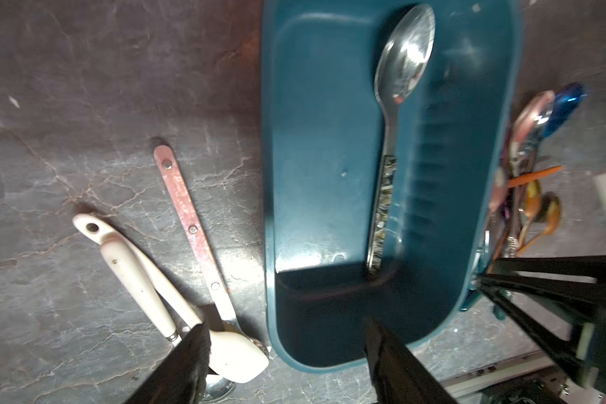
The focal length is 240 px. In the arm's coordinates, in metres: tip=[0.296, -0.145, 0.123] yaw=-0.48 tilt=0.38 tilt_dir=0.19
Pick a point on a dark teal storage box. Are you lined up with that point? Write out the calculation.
Dark teal storage box: at (325, 32)
Going straight down, the gripper lands at: (250, 234)
Gap right in the picture ≈ 0.059 m
Gap up in the picture ≈ 0.141 m
Picture right, in the arm's axes = (cos(yaw), sin(yaw)) = (cos(-0.48), sin(-0.48)) = (0.887, -0.462)
Picture up, in the arm's axes = (-sin(yaw), cos(yaw)) = (0.462, 0.887)
Move = gap right · picture right + gap up · picture up = 0.059 · (0.887, -0.462) + 0.141 · (0.462, 0.887) = (0.117, 0.098) m
Target = tip + move = (0.296, -0.145) + (0.117, 0.098) = (0.413, -0.047) m
Length of the move = √(0.117² + 0.098²) = 0.153 m
Lined up (within 0.02 m)? 0.153 ≥ 0.02, so no
